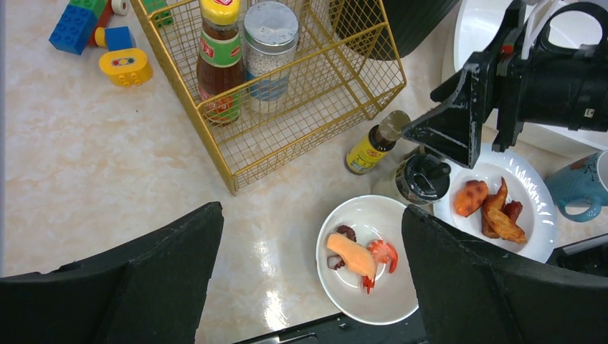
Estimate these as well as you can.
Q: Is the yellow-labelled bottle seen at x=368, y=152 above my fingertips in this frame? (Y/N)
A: Y.
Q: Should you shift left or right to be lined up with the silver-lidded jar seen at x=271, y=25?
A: left
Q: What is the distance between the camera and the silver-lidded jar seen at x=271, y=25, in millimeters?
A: 309
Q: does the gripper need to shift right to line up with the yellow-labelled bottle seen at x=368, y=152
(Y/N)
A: Y.
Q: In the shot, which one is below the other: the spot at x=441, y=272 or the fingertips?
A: The spot at x=441, y=272.
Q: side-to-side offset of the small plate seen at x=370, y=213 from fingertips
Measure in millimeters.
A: right 84
